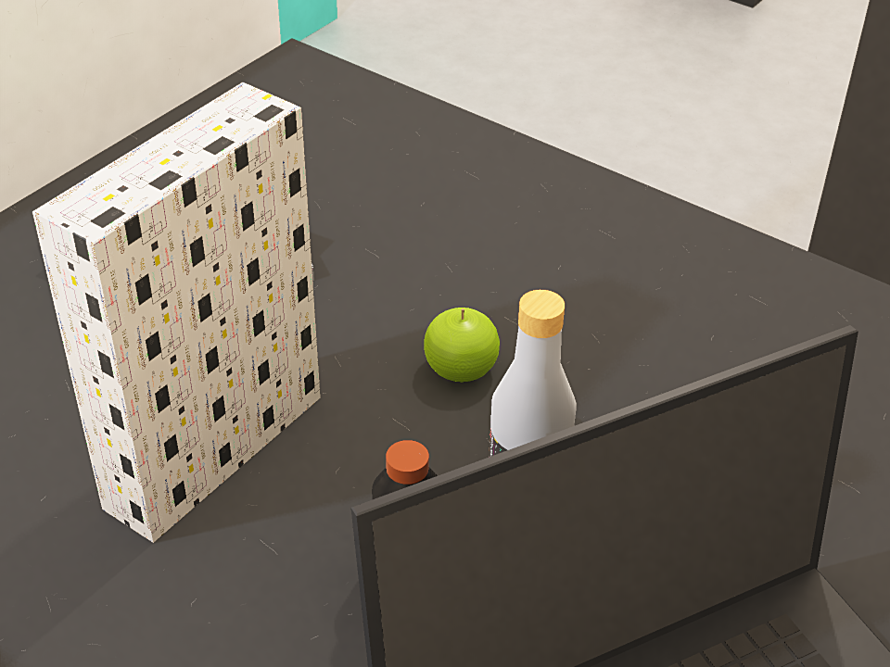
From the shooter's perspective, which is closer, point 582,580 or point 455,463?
point 582,580

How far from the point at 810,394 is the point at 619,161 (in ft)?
7.265

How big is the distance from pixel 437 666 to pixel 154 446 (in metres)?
0.272

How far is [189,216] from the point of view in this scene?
0.911 metres

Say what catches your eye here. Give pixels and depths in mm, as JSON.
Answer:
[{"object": "box", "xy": [187, 303], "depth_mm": 949}]

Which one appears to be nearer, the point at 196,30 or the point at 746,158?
the point at 196,30

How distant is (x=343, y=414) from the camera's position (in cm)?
114.5

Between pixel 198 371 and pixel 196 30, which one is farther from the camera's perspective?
pixel 196 30

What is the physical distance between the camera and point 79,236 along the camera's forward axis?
0.850 m

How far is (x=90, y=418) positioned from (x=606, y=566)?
38.7 centimetres

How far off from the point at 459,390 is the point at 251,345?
0.692 feet

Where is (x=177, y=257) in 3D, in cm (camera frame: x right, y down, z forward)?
(-18.1, -5.2, 91.9)

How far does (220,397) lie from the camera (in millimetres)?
1032

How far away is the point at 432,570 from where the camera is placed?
81.7cm

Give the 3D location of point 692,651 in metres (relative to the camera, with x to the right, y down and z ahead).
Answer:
(0.175, 0.225, 0.958)

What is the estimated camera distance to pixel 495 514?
2.680 ft

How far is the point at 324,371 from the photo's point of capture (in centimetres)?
118.4

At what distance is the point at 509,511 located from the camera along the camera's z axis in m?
0.821
